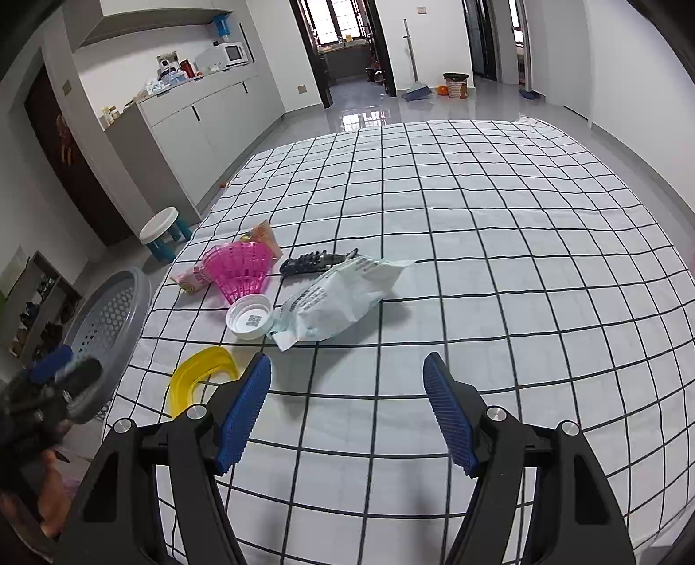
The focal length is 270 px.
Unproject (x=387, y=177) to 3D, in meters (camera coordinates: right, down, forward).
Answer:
(0.053, -0.140, 0.341)

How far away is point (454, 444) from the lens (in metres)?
0.073

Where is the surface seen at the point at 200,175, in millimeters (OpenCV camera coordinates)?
(-909, -673, 1418)

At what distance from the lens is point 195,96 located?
1248mm

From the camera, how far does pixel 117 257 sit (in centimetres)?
158.4

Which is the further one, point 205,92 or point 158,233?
point 205,92

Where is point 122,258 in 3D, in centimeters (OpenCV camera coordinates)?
(-166.7, -20.0, 151.1)

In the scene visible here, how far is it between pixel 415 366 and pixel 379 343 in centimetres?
3.2

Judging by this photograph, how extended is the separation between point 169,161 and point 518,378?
1630 millimetres

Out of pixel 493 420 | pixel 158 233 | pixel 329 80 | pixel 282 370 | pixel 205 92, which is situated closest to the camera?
pixel 493 420

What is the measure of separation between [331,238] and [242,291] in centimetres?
10.5

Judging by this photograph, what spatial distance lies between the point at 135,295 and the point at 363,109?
269.1 cm

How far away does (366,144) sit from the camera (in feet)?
1.445

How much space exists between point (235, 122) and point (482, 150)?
2.077 metres

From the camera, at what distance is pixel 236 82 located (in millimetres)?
1703

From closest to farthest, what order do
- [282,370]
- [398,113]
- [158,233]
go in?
[282,370]
[158,233]
[398,113]

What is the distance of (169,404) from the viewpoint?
171mm

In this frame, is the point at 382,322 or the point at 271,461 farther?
the point at 382,322

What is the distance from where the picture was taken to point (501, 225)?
240 millimetres

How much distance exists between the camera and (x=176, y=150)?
1.181 meters

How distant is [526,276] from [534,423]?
12.4 cm

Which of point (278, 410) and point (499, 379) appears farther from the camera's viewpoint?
point (278, 410)

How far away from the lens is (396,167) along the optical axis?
35.6 centimetres
